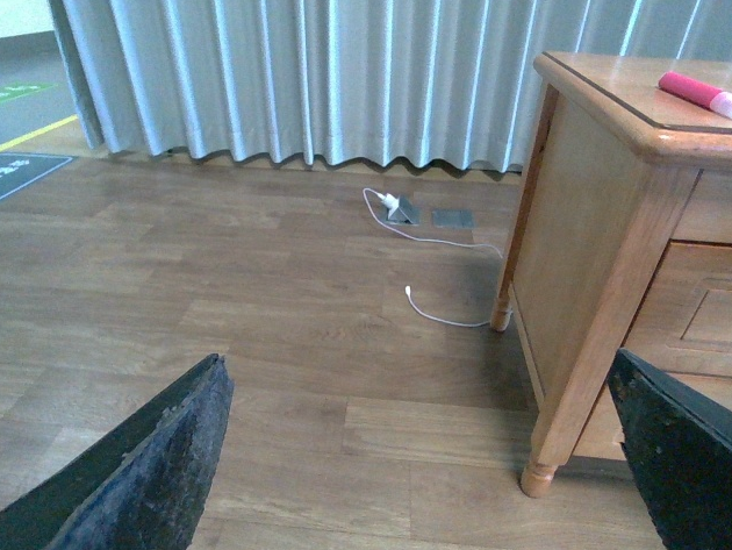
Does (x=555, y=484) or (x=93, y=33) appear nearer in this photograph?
(x=555, y=484)

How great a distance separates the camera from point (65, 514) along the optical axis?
5.8cm

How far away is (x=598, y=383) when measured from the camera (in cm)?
50.9

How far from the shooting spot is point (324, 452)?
733 millimetres

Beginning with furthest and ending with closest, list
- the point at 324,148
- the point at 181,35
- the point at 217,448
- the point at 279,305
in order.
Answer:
1. the point at 324,148
2. the point at 181,35
3. the point at 279,305
4. the point at 217,448

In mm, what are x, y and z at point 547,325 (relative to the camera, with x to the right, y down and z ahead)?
(254, 70, 644)

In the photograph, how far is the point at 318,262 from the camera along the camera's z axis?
1237 mm

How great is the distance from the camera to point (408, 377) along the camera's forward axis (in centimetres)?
87.7

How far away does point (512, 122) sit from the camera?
5.786ft

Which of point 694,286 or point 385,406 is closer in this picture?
point 694,286

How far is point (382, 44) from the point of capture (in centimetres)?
158.7

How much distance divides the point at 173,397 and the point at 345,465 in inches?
27.08

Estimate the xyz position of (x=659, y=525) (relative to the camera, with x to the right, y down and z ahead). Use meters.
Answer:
(0.054, 0.046, 0.084)

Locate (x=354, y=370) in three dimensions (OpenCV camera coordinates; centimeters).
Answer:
(-2.1, 18.4, 89.4)

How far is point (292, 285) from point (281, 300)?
2.72 inches

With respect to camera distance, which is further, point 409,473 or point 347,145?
point 347,145

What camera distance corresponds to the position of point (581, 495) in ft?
2.183

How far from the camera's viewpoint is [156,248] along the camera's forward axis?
129.1cm

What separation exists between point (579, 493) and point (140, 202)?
1.500 metres

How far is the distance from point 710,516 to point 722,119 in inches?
16.46

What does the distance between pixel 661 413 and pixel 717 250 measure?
0.421m

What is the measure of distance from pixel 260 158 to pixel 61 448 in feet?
4.674

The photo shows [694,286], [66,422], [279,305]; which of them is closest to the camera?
[694,286]
